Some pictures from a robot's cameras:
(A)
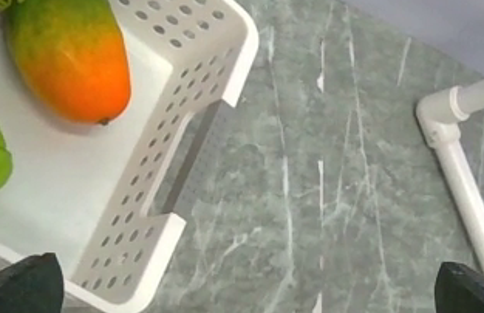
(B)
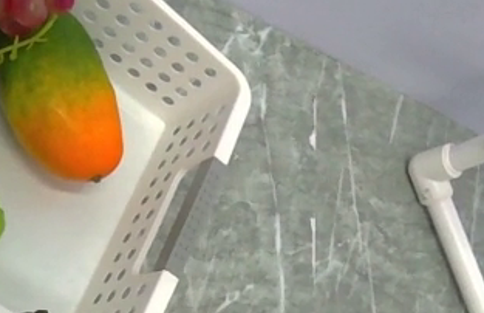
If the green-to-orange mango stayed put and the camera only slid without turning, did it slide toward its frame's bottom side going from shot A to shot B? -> no
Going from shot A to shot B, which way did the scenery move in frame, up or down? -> down
